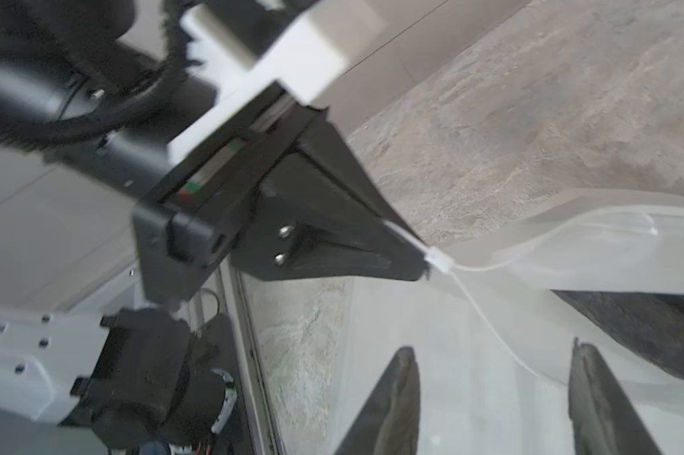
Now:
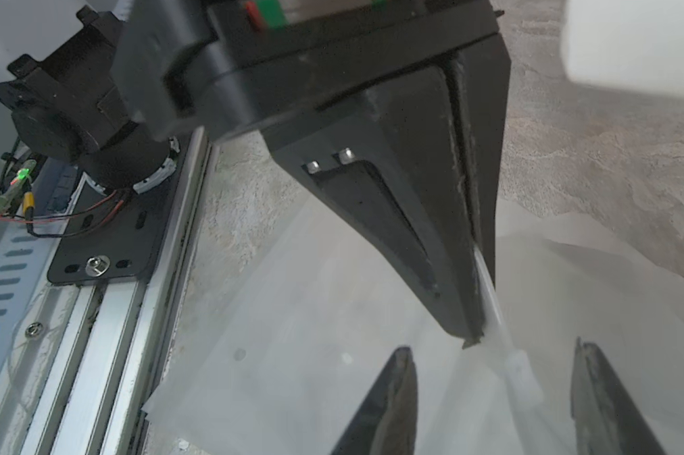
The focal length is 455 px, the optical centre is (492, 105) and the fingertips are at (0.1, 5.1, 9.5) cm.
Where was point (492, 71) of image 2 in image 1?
[324, 135]
